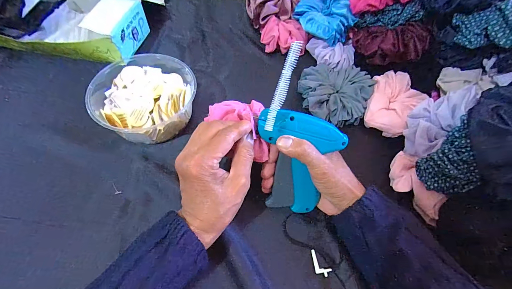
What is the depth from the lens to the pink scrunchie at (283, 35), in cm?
48.2
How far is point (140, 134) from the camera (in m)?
0.336
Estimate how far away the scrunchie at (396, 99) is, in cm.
40.8
